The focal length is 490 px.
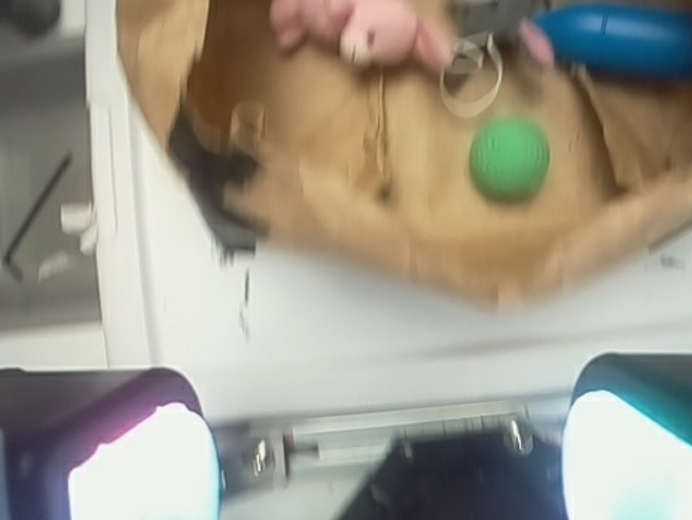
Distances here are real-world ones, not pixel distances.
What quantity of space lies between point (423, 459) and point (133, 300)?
199mm

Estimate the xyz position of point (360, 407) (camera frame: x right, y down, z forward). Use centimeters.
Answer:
(0.8, 8.6, 28.9)

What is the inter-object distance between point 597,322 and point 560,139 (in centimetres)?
10.7

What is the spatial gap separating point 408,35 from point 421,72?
4.0 centimetres

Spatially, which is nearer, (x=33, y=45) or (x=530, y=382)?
(x=530, y=382)

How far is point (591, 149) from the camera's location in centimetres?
27.1

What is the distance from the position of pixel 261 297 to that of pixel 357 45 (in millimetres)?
154

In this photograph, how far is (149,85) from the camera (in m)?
0.17

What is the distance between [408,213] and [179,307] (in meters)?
0.15

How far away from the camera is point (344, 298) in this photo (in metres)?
0.29

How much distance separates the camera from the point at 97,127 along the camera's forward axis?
1.051 ft

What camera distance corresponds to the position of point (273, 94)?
11.74 inches

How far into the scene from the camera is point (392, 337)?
286 mm

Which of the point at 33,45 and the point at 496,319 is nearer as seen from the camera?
the point at 496,319

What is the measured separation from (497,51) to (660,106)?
9.7cm

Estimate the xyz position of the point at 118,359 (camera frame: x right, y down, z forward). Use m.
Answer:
(-0.144, 0.063, 0.316)

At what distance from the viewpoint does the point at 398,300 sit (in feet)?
0.94

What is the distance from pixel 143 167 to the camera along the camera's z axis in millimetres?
314

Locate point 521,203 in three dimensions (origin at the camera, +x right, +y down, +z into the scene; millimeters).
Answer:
(101, -32, 277)

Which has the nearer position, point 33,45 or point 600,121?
point 600,121

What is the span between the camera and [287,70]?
0.30m
